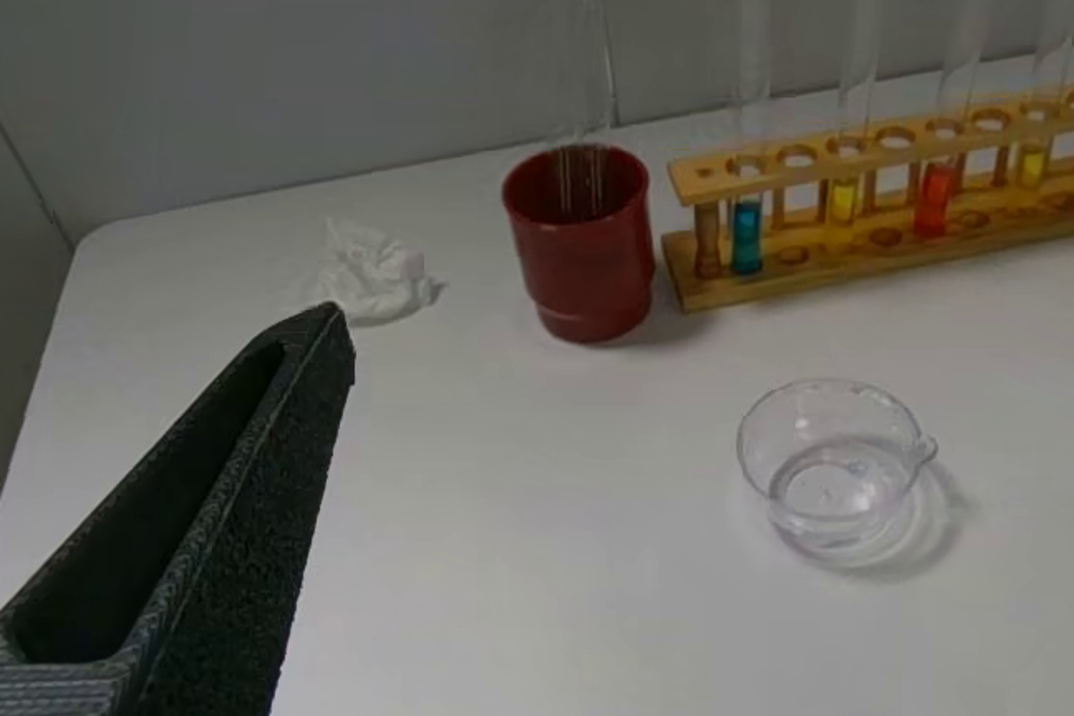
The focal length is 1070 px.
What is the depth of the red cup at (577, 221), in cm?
60.6
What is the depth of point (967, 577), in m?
0.49
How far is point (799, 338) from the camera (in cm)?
60.7
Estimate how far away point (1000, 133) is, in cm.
59.0
